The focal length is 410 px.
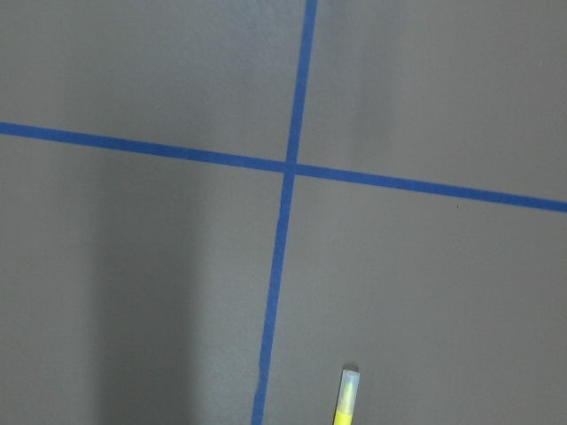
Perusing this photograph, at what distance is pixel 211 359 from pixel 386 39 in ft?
1.088

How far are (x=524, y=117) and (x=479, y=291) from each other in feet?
0.558

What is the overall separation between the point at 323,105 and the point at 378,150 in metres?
0.065

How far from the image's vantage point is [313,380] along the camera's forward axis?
0.378m

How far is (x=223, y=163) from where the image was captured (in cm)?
36.5

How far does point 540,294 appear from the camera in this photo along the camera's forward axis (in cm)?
39.2

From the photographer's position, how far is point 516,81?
38.2 centimetres

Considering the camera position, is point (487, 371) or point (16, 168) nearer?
point (16, 168)

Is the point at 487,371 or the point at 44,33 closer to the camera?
the point at 44,33

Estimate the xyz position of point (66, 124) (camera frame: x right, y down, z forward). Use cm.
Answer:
(-18.9, -7.5, 35.5)

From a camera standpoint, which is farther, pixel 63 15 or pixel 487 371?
pixel 487 371

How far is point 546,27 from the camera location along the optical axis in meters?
0.382

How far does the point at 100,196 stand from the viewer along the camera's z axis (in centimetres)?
35.9

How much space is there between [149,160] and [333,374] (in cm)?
25.7

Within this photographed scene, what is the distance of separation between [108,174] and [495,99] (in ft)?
1.181

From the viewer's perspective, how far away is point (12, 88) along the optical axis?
351 millimetres

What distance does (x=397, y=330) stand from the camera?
382mm

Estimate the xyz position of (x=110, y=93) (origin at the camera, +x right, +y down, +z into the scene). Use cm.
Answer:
(-15.1, -10.3, 35.7)

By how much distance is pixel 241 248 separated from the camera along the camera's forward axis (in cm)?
36.9

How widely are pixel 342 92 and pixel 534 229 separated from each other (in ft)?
0.738

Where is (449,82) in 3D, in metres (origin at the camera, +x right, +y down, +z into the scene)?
(0.153, -0.119, 0.377)
